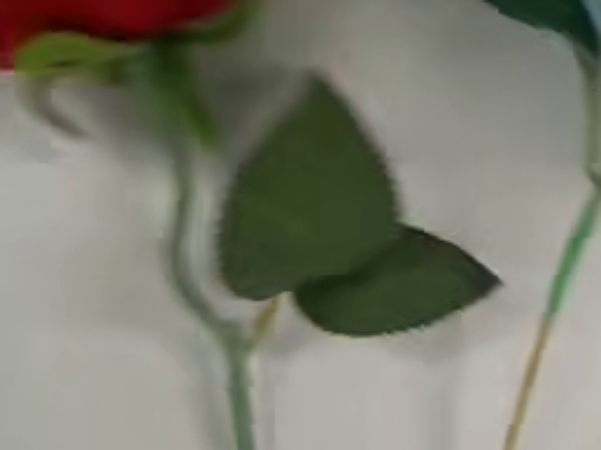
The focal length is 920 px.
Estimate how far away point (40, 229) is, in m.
0.264
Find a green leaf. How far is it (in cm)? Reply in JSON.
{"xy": [315, 194], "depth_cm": 19.5}
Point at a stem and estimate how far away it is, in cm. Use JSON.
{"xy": [590, 215], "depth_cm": 27.3}
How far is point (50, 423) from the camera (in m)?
0.276
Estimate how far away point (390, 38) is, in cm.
26.1
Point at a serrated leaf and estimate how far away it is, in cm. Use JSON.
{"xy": [415, 276], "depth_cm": 23.0}
